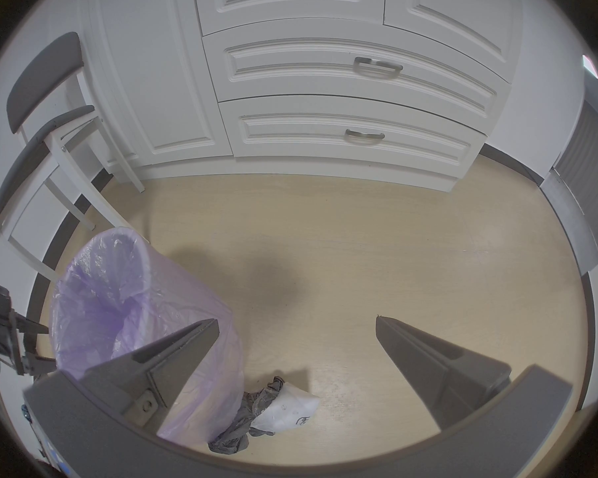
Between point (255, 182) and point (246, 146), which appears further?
point (255, 182)

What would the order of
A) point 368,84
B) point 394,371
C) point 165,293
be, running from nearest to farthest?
point 165,293 < point 394,371 < point 368,84

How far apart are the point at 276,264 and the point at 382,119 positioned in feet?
1.492

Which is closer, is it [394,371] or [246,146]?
[394,371]

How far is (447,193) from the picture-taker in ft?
1.723

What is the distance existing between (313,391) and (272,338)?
12.9 cm

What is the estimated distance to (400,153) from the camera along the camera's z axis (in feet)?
1.421

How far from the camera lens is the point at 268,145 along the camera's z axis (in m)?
0.469

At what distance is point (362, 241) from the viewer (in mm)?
422

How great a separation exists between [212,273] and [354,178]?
52.2 centimetres

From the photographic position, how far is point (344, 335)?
0.307 meters

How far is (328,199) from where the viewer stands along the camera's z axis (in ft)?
1.655

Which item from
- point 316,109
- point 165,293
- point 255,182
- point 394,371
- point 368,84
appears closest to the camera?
point 165,293

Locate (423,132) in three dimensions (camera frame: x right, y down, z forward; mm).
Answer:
(345, -290, 361)

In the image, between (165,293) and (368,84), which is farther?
(368,84)

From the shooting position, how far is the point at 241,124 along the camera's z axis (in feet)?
1.360

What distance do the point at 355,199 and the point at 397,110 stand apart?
0.899 feet

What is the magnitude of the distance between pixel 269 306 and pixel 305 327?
85 millimetres

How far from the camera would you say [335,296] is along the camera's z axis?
35.1 cm

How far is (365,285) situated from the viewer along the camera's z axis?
0.361 meters

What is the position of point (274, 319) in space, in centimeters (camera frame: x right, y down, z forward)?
(-4.8, 16.3, 32.8)

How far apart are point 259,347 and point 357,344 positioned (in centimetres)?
19.0

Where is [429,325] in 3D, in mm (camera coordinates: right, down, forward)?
(289, 192, 300)
